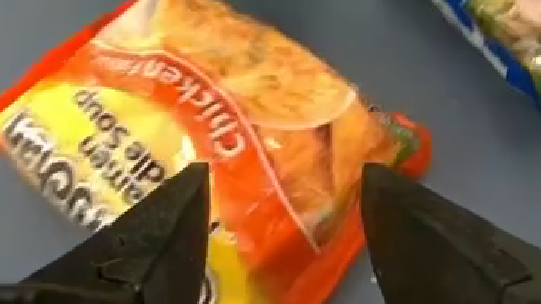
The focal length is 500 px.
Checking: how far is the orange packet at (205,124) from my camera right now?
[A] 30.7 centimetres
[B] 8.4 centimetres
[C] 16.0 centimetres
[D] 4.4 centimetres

[C] 16.0 centimetres

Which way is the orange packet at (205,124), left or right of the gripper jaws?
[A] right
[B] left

[B] left

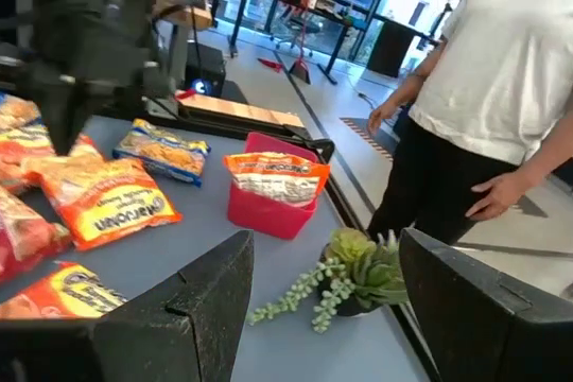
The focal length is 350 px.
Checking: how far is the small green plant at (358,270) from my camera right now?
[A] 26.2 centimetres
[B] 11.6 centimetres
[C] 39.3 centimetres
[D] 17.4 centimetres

[C] 39.3 centimetres

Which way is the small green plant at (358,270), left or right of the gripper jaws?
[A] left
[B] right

[B] right

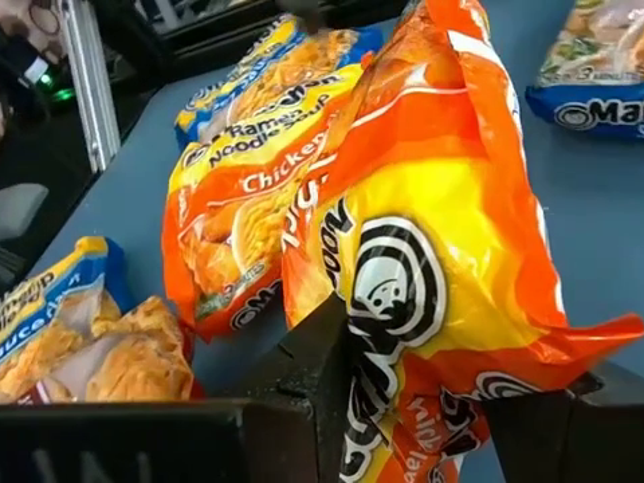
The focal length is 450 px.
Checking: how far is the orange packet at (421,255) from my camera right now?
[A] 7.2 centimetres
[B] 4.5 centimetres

[A] 7.2 centimetres

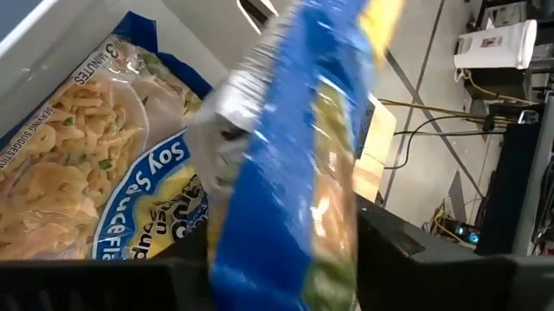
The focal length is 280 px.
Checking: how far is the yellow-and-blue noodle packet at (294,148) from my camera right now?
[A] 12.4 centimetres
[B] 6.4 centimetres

[B] 6.4 centimetres

